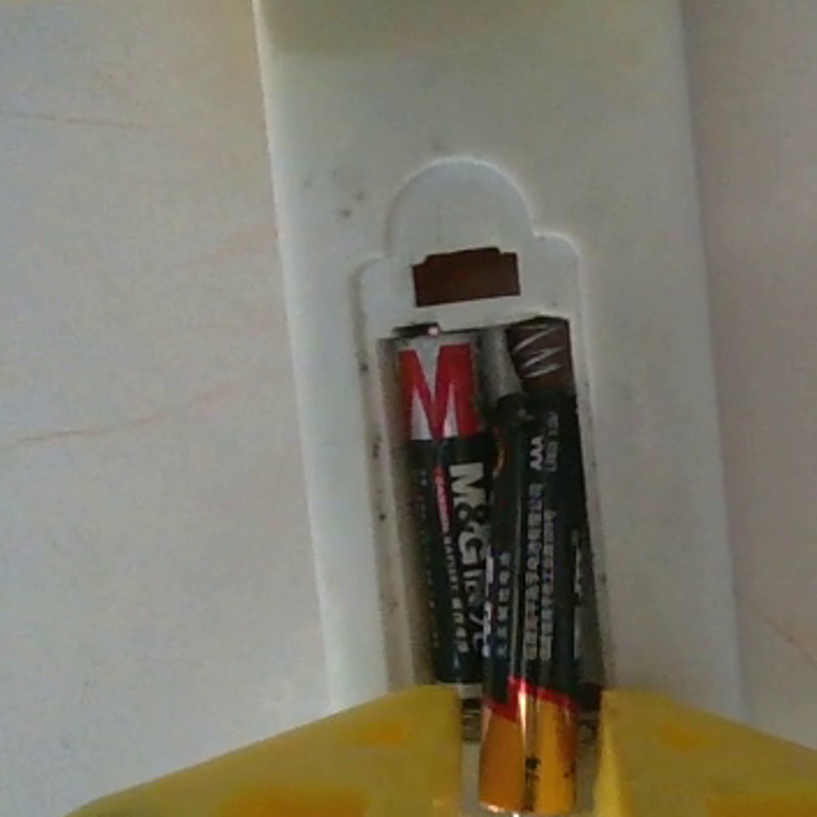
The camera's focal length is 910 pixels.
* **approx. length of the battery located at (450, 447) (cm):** 4.4
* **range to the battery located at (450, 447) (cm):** 10.0
